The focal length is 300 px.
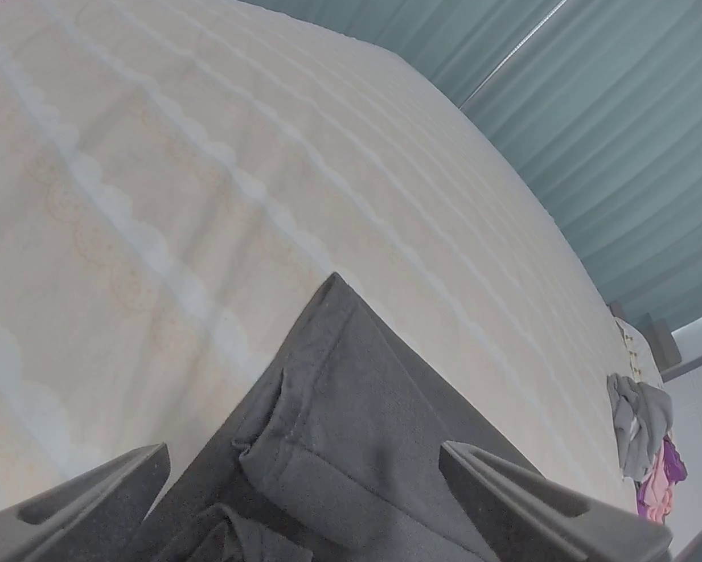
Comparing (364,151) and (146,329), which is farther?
(364,151)

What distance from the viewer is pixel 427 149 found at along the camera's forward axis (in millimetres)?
413

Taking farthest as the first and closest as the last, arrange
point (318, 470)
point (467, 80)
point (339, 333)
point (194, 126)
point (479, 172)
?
point (467, 80), point (479, 172), point (194, 126), point (339, 333), point (318, 470)

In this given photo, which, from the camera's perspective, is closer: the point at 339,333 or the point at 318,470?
the point at 318,470

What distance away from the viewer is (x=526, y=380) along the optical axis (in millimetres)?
260

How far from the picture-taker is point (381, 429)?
0.432 ft

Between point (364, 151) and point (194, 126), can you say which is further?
point (364, 151)

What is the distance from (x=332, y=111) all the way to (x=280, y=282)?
23.9 cm

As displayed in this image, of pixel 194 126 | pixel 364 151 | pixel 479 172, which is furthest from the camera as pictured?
pixel 479 172

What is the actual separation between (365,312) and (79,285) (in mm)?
139

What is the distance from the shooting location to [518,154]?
51.14 inches

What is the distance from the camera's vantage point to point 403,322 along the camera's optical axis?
18.9 cm

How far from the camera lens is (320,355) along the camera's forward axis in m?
0.134

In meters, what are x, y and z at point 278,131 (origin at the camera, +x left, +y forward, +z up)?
(0.054, 0.218, 0.119)

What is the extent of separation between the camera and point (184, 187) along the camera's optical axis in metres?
0.141

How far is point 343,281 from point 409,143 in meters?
0.290

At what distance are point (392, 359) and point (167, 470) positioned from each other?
120 mm

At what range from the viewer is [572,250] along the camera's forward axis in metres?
1.040

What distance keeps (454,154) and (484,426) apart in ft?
1.544

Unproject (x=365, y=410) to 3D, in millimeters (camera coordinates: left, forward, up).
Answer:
(-8, 132, -61)

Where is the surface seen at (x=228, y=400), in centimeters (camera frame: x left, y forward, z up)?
(4.8, 10.4, -4.7)

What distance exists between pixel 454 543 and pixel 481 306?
0.639 feet

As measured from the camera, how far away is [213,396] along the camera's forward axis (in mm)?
101
